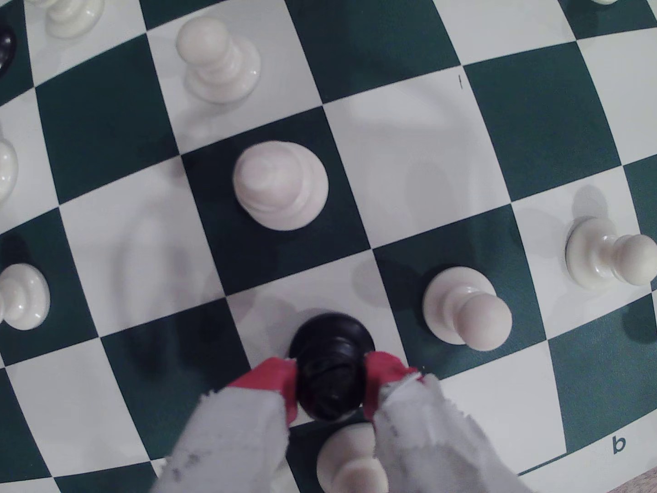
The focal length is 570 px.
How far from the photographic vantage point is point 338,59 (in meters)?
0.134

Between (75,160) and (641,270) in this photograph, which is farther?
(75,160)

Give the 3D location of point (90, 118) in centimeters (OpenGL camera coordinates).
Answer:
(-6.3, 3.5, -13.5)

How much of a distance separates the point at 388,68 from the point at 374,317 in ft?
0.203

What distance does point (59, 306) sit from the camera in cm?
13.7

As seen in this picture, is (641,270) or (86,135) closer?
(641,270)

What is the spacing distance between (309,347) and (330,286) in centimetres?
2.1

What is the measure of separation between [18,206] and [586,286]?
0.510 feet

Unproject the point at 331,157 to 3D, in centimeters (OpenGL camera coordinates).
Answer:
(0.1, 2.1, -13.5)

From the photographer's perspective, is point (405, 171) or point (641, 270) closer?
point (641, 270)

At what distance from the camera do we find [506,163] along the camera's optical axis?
134 mm

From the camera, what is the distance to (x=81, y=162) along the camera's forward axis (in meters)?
0.136

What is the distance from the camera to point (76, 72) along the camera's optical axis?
13.5 centimetres

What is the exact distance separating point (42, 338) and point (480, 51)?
0.142m

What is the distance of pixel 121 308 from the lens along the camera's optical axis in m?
0.137

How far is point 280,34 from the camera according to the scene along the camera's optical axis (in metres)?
0.133

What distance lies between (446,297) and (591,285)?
1.60 inches

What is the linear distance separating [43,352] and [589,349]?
15.1 centimetres

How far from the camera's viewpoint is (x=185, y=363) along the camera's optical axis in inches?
5.40

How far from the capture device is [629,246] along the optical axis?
10.8 cm

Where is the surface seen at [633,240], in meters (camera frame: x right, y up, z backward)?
(0.068, 0.002, -0.108)
